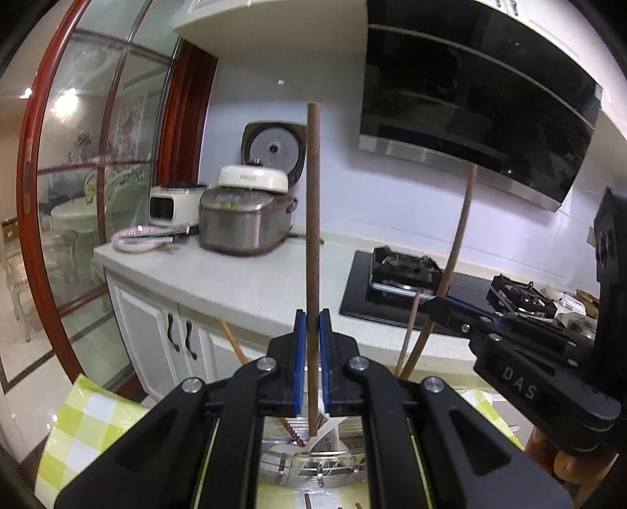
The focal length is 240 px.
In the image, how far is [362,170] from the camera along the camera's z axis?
85.7 centimetres

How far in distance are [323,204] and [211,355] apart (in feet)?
2.203

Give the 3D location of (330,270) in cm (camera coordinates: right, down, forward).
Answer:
(4.9, 3.5, 66.5)

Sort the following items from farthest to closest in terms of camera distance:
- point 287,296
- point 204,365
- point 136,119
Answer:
point 136,119 → point 204,365 → point 287,296

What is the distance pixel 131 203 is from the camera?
2.671ft

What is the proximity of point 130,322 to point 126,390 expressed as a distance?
57.0 cm

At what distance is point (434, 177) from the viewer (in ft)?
2.605

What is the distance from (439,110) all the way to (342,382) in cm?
79.8

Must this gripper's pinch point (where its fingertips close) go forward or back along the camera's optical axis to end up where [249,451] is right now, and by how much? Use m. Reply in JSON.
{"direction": "back", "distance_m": 0.086}

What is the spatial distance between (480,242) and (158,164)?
1426mm

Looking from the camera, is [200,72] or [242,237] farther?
[200,72]

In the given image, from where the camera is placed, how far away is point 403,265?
0.605 meters

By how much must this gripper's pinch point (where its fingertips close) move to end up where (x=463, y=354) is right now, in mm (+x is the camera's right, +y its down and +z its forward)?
(284, 147, 234)

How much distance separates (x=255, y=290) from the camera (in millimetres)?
506

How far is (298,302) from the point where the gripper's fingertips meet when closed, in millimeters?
363

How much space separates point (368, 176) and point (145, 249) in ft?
2.630

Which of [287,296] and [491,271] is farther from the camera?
[491,271]

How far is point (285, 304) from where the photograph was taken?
47.0 centimetres

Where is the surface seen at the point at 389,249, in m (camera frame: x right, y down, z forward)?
(0.229, -0.023, 0.701)

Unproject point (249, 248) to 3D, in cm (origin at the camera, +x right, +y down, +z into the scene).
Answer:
(-17.8, -2.6, 66.0)

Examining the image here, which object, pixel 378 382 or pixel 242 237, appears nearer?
pixel 378 382

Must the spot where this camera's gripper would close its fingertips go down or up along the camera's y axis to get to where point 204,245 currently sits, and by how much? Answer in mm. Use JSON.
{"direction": "up", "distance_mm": 73}

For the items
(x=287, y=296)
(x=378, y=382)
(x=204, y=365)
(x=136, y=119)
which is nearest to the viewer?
(x=378, y=382)

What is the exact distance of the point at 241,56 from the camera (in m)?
0.797

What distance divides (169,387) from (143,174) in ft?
2.913

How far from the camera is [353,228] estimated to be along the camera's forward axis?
933 mm

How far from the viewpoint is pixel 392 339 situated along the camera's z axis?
0.399 meters
